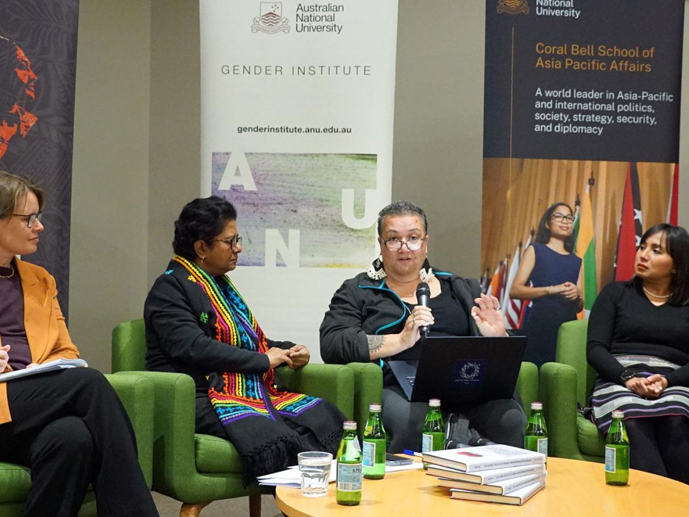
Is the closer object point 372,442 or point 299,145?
point 372,442

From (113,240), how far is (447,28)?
2473mm

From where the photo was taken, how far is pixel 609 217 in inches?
182

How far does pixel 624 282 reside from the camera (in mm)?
4134

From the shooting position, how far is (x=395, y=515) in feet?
7.45

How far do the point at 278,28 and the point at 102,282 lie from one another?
2.10 meters

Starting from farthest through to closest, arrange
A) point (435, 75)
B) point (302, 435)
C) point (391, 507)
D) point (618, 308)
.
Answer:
point (435, 75) > point (618, 308) > point (302, 435) > point (391, 507)

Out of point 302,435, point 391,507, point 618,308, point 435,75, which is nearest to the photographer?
point 391,507

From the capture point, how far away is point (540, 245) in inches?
181

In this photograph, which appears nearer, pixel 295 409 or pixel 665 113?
pixel 295 409

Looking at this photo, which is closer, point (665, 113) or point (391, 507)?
point (391, 507)

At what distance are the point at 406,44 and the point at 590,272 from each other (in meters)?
2.01

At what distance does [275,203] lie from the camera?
14.5 ft

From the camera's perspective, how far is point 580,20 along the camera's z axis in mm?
4598

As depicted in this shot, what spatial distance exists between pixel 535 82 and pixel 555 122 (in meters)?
0.22

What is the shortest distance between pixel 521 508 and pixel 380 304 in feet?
5.16

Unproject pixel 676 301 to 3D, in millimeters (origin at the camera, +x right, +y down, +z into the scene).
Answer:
(1457, 187, 3995)

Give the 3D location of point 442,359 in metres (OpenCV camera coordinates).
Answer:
(0.34, 0.35, 3.20)

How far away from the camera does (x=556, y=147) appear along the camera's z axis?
4610mm

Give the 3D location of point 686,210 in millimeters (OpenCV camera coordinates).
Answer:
(2169, -305, 5768)

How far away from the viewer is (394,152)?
5817 mm

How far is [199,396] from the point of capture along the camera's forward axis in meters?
3.46

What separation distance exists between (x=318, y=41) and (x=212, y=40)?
0.53 metres
